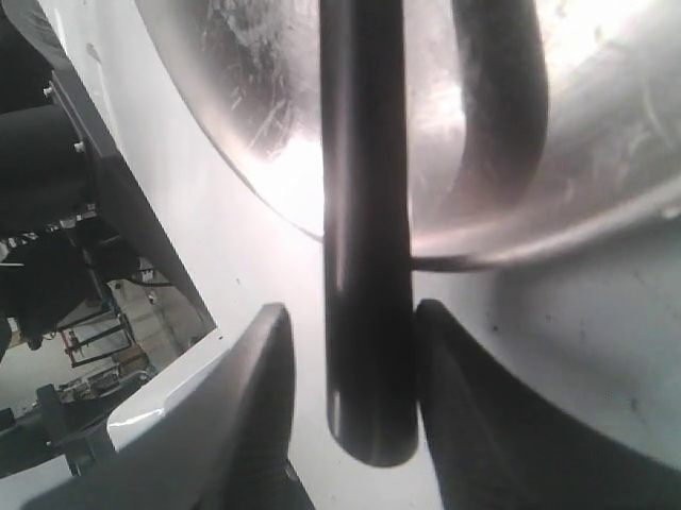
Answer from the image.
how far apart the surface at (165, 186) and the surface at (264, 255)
119 mm or so.
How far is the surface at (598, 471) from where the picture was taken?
The camera is 63 mm from the surface at (598, 471).
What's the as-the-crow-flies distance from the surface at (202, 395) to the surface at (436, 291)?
approx 60 mm
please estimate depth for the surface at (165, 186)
Somewhere near 299 mm.
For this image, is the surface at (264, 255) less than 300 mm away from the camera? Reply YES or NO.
YES.
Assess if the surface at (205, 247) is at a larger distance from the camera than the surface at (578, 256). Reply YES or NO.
YES.
